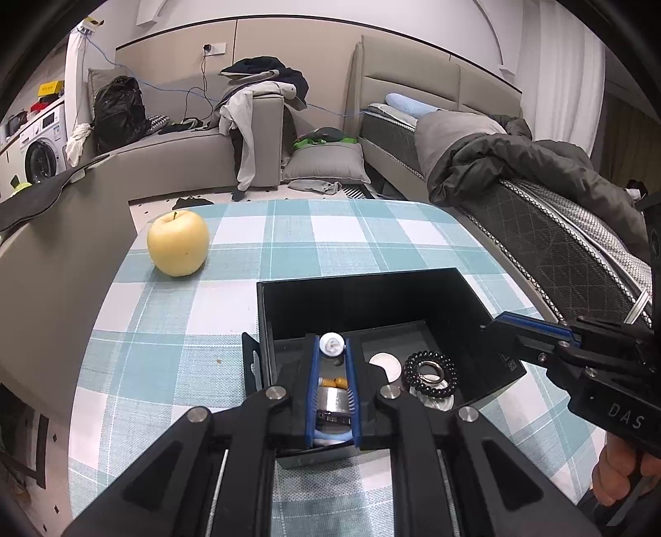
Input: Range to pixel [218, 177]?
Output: 111.2 cm
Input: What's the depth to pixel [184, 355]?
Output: 19.5 cm
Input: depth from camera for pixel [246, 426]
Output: 6.2 cm
